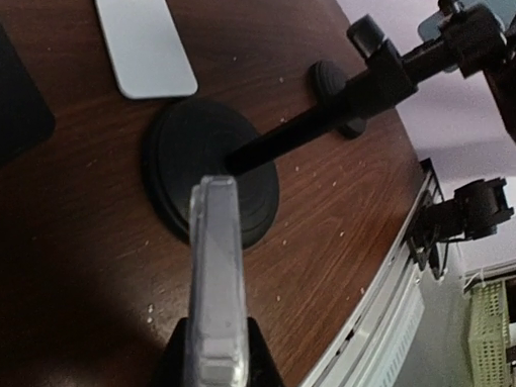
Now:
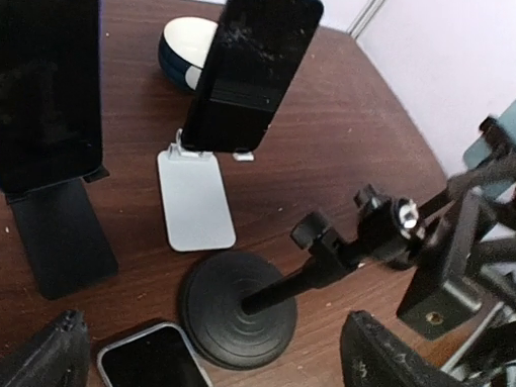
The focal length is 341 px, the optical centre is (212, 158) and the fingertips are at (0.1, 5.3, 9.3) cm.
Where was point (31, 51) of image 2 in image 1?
out of view
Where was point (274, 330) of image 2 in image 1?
[262, 197]
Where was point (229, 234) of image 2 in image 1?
[189, 79]
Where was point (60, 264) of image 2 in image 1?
out of view
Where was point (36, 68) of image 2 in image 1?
out of view
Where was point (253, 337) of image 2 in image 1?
[243, 206]
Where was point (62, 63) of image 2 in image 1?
out of view
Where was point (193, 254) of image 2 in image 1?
[150, 102]
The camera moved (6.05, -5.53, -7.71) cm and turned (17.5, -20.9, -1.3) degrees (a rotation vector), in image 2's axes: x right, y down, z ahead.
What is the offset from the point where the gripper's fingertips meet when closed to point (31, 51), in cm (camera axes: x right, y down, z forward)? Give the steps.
Same point in image 1: out of view, so can't triangulate
Depth by eye ≈ 15.1 cm
Right of the camera ≈ -9.2 cm
Down from the camera ≈ -5.4 cm
Offset = (right, down, depth) - fingertips = (-9.2, -5.4, 15.1) - (0.1, 5.3, 9.3) = (-9.3, -10.7, 5.8) cm
Between the fingers? no
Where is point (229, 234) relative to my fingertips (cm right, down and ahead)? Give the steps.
Same point in image 1: (189, 79)
Lens distortion: small
Corrected for the turn = (189, 79) rotated by (-17.5, 20.9, 1.3) degrees = (317, 186)
Disparity in x = 317 - 229 = 88 px
Pixels from centre = 317 - 212 = 105 px
Depth = (focal length × move right - pixels from centre × move ahead) / disparity = (341 × 6.05 - 105 × (-7.71)) / 88 = (2063.05 - (-809.55)) / 88 = 2872.6 / 88 = 32.6 cm
Right of the camera ≈ 1.6 cm
Down from the camera ≈ 7.5 cm
Offset = (right, down, depth) - fingertips = (1.6, 7.5, 32.6) - (0.1, 5.3, 9.3) = (1.5, 2.2, 23.3) cm
Between the fingers? no
